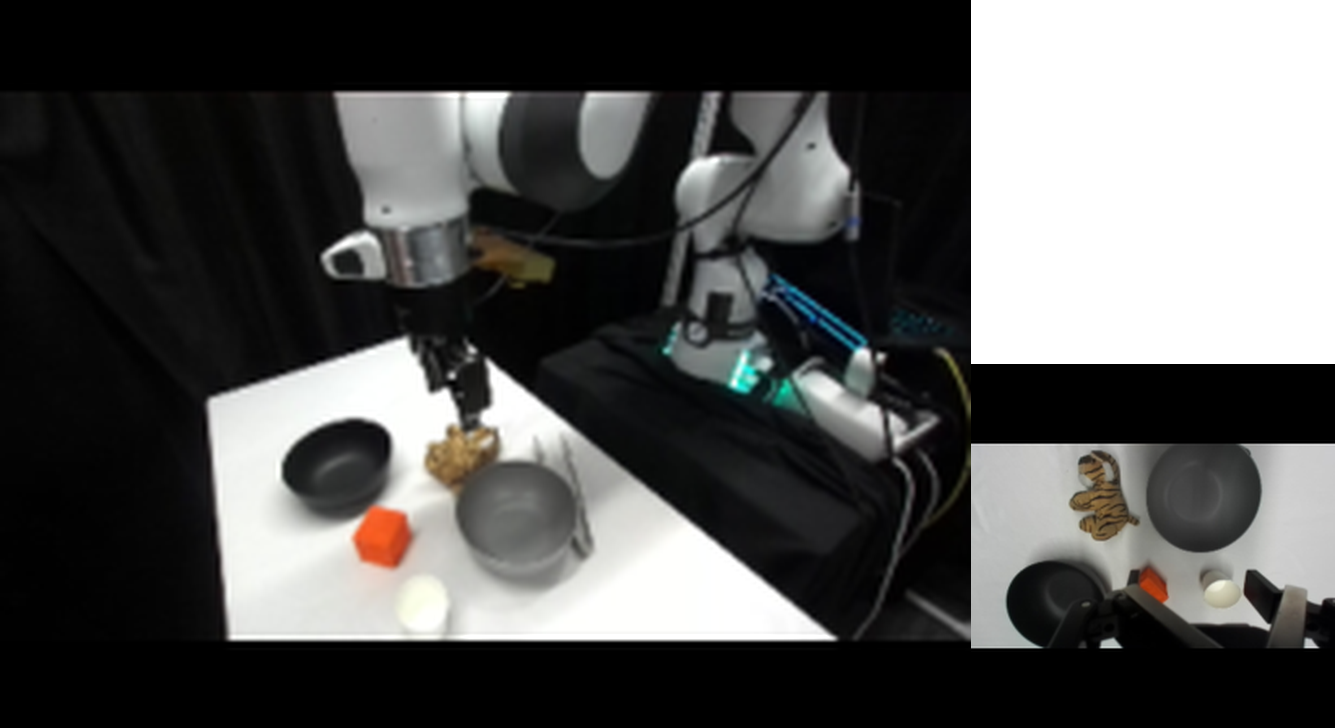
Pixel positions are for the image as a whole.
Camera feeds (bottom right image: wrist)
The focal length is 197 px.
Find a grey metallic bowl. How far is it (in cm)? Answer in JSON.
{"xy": [1204, 496], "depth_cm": 35.7}
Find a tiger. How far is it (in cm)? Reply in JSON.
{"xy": [1101, 501], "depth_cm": 30.4}
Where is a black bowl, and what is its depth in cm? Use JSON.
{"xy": [1051, 601], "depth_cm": 40.2}
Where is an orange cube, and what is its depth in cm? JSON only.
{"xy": [1152, 584], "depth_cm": 34.8}
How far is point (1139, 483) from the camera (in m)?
0.354
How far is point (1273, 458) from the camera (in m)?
0.347
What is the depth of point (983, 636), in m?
0.427
